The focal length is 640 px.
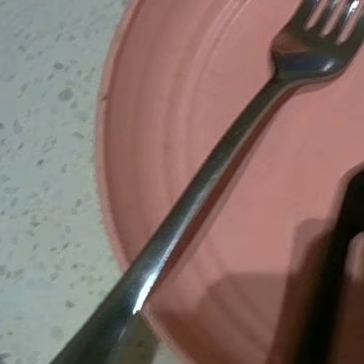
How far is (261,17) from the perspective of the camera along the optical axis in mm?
210

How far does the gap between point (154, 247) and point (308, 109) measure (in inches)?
2.46

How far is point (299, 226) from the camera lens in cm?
19.2

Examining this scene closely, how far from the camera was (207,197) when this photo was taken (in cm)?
19.9

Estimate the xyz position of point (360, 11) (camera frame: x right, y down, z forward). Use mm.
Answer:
(55, -54, 199)

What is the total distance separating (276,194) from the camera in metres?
0.197

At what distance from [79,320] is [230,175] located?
67 mm

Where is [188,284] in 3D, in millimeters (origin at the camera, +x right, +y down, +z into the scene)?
(2, 30, 193)

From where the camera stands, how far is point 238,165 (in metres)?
0.202

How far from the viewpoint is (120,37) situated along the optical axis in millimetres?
207

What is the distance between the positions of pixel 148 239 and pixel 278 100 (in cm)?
5.8

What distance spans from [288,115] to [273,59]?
1.9 cm

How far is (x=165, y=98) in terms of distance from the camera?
21.3 cm

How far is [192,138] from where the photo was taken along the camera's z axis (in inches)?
8.24
